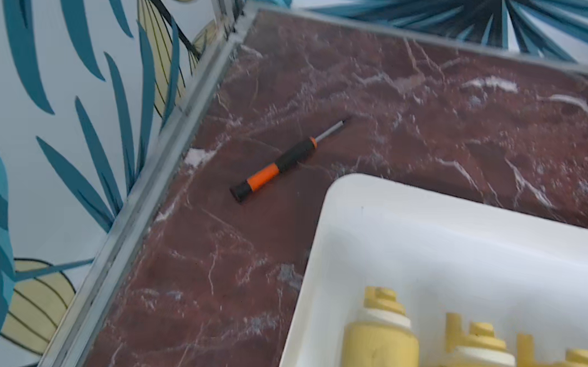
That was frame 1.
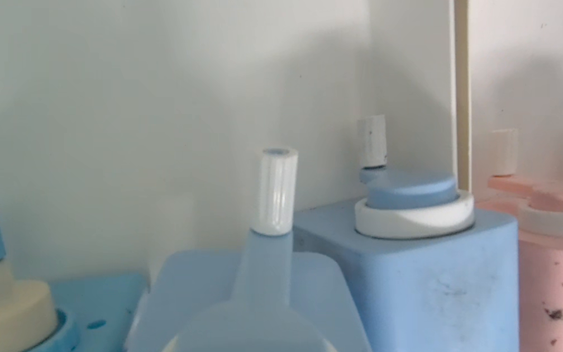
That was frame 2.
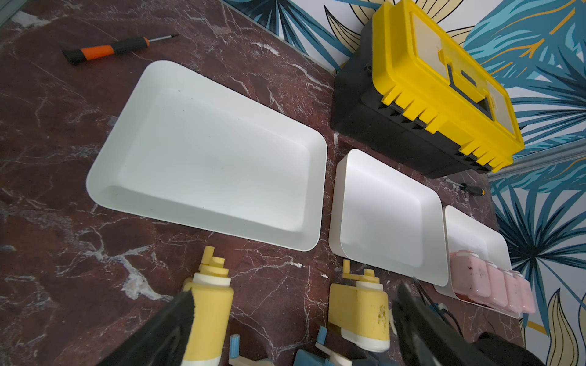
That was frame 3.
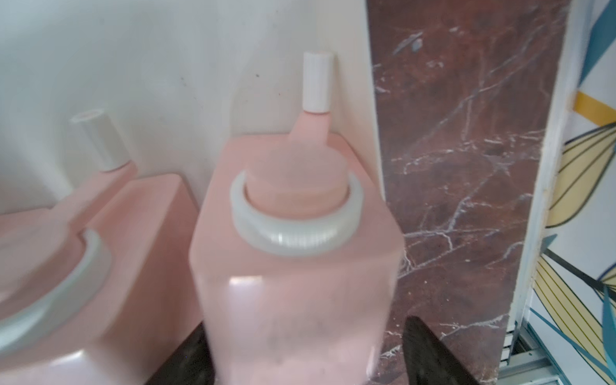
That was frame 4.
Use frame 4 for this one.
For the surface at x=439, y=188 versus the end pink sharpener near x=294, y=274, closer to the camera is the end pink sharpener near x=294, y=274.
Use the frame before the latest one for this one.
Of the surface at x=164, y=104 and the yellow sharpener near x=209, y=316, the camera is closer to the yellow sharpener near x=209, y=316.
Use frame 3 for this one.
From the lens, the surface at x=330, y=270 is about thirty-four centimetres away.
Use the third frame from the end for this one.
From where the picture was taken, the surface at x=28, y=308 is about eight centimetres away.
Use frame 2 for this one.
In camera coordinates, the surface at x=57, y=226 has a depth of fourteen centimetres.
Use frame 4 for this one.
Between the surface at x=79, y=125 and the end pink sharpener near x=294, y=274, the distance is ten centimetres.
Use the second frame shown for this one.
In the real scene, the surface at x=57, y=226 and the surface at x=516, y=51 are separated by twenty-three centimetres, point to point.
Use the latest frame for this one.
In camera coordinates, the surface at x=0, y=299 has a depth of six centimetres.
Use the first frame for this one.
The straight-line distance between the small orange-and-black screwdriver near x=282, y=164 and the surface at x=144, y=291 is sixteen centimetres.
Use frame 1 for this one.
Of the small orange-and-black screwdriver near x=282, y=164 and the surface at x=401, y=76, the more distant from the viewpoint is the surface at x=401, y=76.
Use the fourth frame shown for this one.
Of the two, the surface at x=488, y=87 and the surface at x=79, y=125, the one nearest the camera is the surface at x=79, y=125.
